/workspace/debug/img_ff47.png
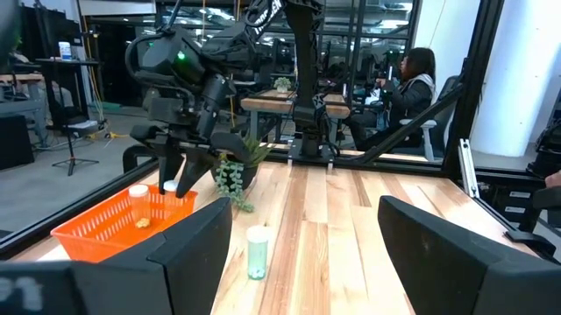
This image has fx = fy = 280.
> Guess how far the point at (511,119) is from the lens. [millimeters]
3017 millimeters
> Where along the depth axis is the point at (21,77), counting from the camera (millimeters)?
2718 millimeters
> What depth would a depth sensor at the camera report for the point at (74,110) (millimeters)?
3271 millimeters
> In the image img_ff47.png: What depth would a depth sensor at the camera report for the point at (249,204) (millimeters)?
517 millimeters
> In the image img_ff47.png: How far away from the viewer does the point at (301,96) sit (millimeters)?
687 millimeters
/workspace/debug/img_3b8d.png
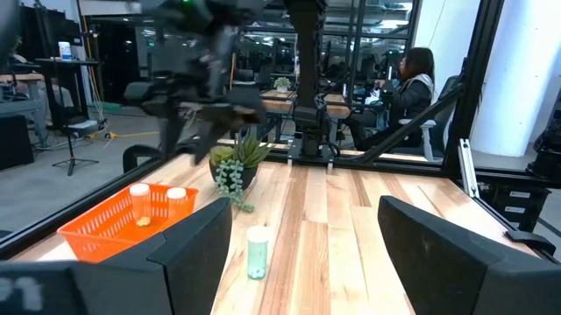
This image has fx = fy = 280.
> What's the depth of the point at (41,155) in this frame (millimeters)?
2912 millimeters
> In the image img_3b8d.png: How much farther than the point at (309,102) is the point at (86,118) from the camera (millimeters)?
2743 millimeters
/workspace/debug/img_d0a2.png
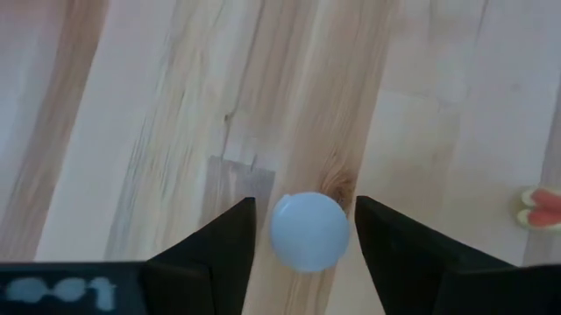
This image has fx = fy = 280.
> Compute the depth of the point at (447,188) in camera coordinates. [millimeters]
147 millimeters
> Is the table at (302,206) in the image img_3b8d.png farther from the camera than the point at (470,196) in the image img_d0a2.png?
yep
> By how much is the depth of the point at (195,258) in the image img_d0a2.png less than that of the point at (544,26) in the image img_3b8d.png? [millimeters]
2666 millimeters
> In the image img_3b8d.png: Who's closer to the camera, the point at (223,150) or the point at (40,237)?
the point at (40,237)
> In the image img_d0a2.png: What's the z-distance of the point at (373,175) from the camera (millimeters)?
152 millimeters
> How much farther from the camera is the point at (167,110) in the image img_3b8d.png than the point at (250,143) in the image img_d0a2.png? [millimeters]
201 millimeters
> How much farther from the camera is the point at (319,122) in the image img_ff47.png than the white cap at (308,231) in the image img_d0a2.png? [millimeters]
633 millimeters
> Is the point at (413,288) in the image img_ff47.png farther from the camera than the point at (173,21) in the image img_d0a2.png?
nope
